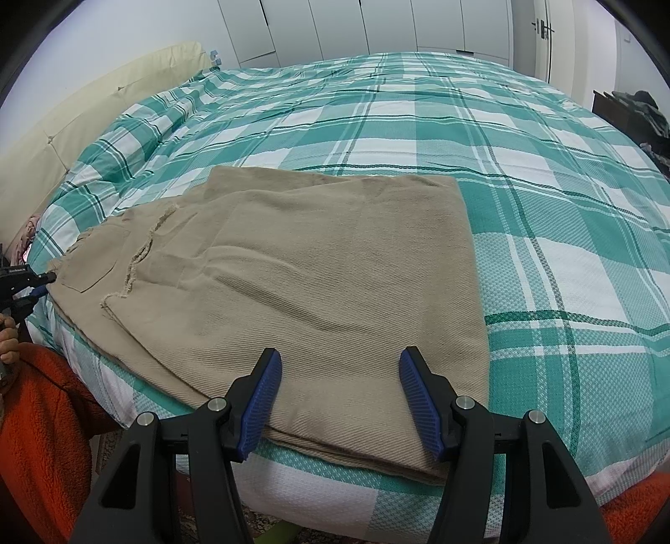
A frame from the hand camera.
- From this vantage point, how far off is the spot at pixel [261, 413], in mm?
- Roughly 81 mm from the viewpoint.
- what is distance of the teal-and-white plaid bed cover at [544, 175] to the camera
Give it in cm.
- Around 20.5 cm.
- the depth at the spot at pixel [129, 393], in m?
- The spot at pixel [129, 393] sits about 0.128 m away.
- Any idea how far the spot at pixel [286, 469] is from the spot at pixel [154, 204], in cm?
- Looks like 37.0 cm.
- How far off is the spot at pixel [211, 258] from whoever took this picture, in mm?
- About 174 mm from the camera.
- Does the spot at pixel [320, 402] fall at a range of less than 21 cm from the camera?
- Yep.
